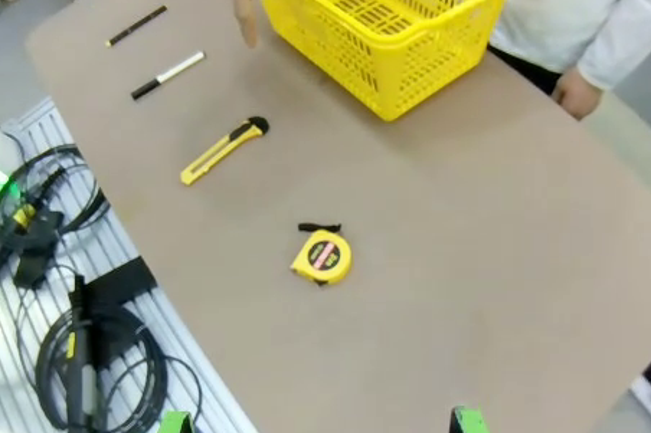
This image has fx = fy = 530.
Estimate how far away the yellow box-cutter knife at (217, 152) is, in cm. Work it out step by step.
True size ≈ 15.1 cm
Opposite edges: (180, 178), (265, 120)
Size in pixels = sqrt((265 - 180)^2 + (178 - 120)^2) = 103 px
Depth = focal length * true size / size in pixels = 530 * 15.1 / 103 = 77.7 cm
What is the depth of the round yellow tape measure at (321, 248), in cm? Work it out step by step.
True size ≈ 7.3 cm
Opposite edges: (320, 284), (323, 226)
Size in pixels = sqrt((323 - 320)^2 + (284 - 226)^2) = 58 px
Depth = focal length * true size / size in pixels = 530 * 7.3 / 58 = 66.7 cm
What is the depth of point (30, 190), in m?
0.951
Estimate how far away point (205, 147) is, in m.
0.766
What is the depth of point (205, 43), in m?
0.867
